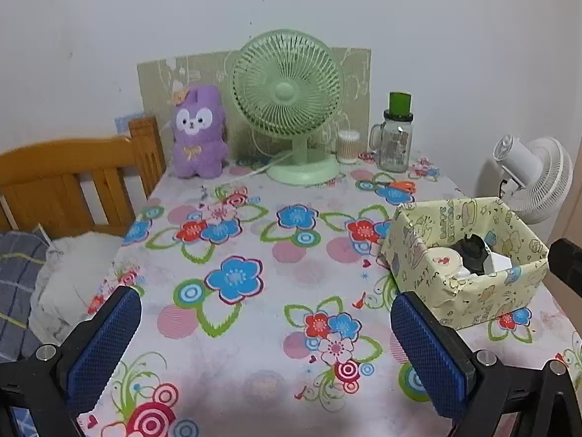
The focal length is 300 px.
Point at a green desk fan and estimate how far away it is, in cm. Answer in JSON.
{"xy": [286, 77], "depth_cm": 49.7}
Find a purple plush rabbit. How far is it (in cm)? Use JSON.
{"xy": [199, 117], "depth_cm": 66.7}
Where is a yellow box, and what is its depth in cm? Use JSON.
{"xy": [461, 304], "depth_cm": 25.0}
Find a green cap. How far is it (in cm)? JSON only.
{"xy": [398, 99], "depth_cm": 59.5}
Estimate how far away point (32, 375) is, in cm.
5.2
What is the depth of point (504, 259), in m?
0.308
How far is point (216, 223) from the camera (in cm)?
54.1
